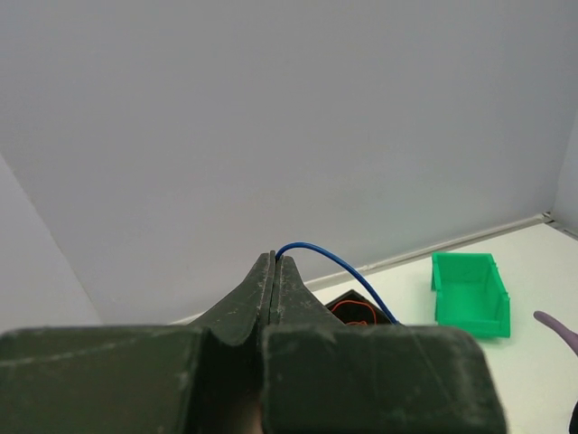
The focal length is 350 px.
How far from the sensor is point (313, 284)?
0.864 m

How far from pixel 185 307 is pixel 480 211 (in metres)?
0.776

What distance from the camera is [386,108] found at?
0.705 meters

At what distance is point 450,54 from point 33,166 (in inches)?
31.02

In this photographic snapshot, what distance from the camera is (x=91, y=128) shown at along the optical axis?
589 millimetres

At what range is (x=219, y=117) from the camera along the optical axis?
63.3 cm

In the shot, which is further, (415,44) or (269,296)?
(415,44)

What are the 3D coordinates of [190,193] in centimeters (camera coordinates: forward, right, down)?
(69.1, -19.8, -5.5)

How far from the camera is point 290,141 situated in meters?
0.689

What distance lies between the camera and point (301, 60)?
61.9 centimetres

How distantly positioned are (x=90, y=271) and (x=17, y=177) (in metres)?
0.222

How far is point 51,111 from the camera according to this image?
0.561m

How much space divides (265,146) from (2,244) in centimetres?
44.7

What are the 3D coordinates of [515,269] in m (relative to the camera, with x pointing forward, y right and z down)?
(0.787, 0.503, 0.107)

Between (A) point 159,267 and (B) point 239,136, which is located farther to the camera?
(A) point 159,267

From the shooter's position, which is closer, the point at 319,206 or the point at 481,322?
the point at 481,322

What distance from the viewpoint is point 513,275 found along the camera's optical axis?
0.774 m

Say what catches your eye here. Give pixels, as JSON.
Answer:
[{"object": "blue cable", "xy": [340, 262]}]
